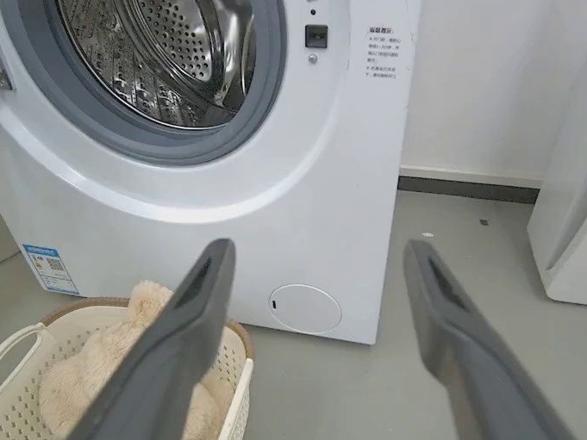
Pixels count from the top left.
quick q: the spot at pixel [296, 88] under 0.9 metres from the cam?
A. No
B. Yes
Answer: B. Yes
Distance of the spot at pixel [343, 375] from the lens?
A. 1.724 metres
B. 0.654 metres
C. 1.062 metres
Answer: B. 0.654 metres
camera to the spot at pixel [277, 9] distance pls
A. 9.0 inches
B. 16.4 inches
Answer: B. 16.4 inches
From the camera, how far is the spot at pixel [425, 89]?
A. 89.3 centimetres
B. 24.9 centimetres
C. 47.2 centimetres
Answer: A. 89.3 centimetres
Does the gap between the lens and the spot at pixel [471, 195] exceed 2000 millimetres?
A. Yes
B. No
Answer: B. No
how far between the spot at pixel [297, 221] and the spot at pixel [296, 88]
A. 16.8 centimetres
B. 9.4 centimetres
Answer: A. 16.8 centimetres
